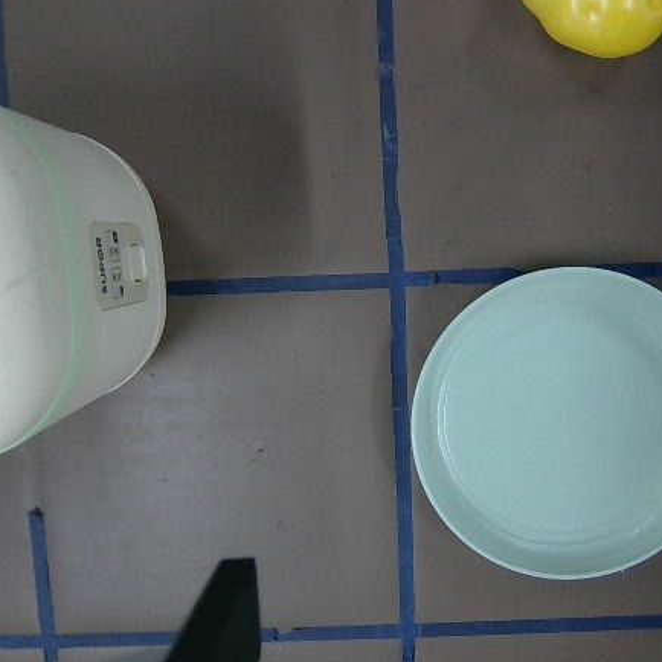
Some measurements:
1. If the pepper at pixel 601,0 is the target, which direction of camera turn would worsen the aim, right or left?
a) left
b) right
a
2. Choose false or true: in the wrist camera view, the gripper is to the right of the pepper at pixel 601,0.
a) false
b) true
a
